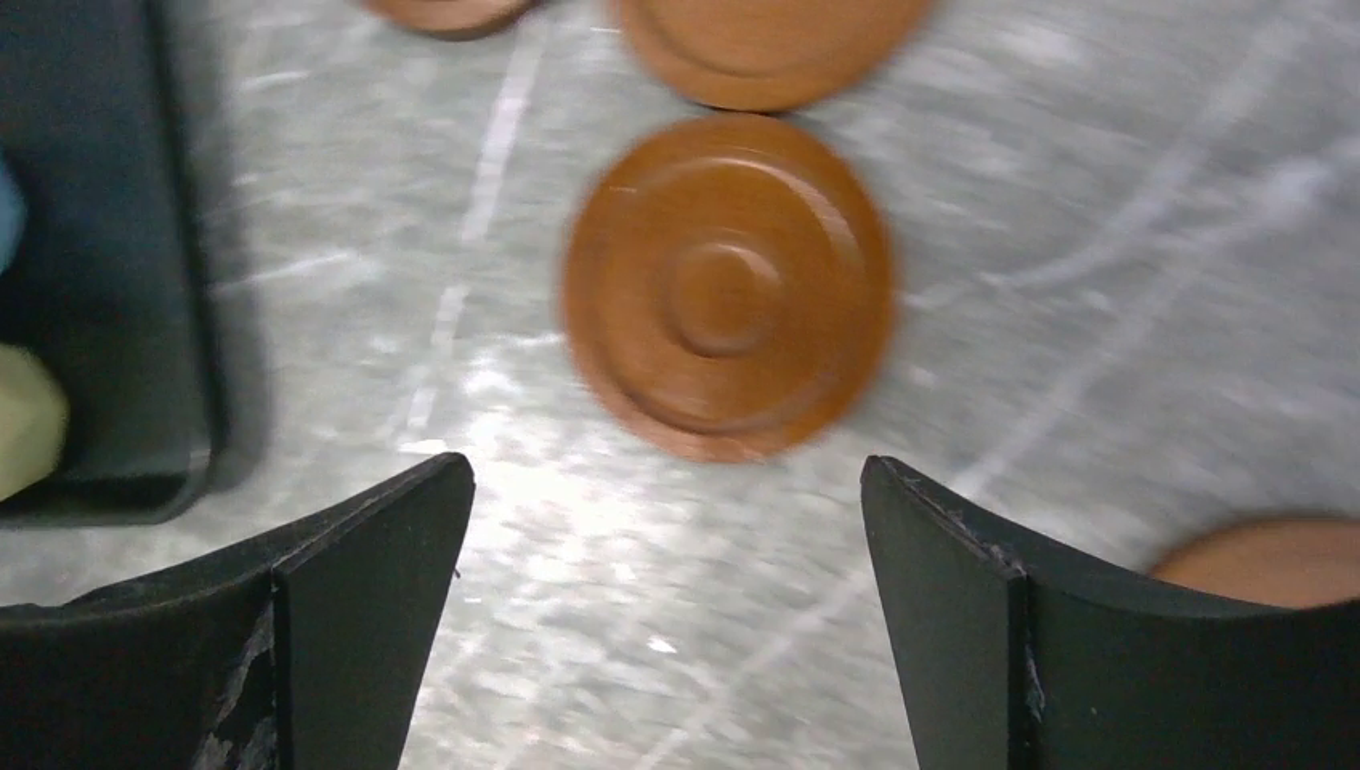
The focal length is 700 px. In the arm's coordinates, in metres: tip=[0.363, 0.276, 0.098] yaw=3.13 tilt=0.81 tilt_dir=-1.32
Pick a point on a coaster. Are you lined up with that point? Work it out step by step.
Coaster: pixel (728, 305)
Going straight down, the gripper lands at: (739, 419)
Offset right in the picture ~ -0.003 m
Offset up in the picture ~ 0.037 m
Picture right, in the arm's axes = (cos(yaw), sin(yaw)) = (cos(3.13), sin(3.13)) = (-1.000, 0.012)
Picture up, in the arm's axes = (-sin(yaw), cos(yaw)) = (-0.012, -1.000)
Move = offset right * picture right + offset up * picture up = -0.003 * (-1.000, 0.012) + 0.037 * (-0.012, -1.000) = (0.003, -0.037) m
Target = tip + move = (0.363, 0.276) + (0.003, -0.037) = (0.366, 0.239) m
Length of the move = sqrt(0.003**2 + (-0.037)**2) = 0.037 m
Lined up (within 0.02 m)? 0.037 >= 0.02, so no
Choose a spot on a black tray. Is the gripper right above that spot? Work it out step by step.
Black tray: pixel (101, 284)
Going straight down, the gripper lands at: (739, 419)
Offset right in the picture ~ -0.274 m
Offset up in the picture ~ 0.046 m
Picture right, in the arm's axes = (cos(yaw), sin(yaw)) = (cos(3.13), sin(3.13)) = (-1.000, 0.012)
Picture up, in the arm's axes = (-sin(yaw), cos(yaw)) = (-0.012, -1.000)
Move = offset right * picture right + offset up * picture up = -0.274 * (-1.000, 0.012) + 0.046 * (-0.012, -1.000) = (0.273, -0.049) m
Target = tip + move = (0.363, 0.276) + (0.273, -0.049) = (0.636, 0.227) m
Length of the move = sqrt(0.273**2 + (-0.049)**2) = 0.277 m
Lined up (within 0.02 m)? 0.277 >= 0.02, so no
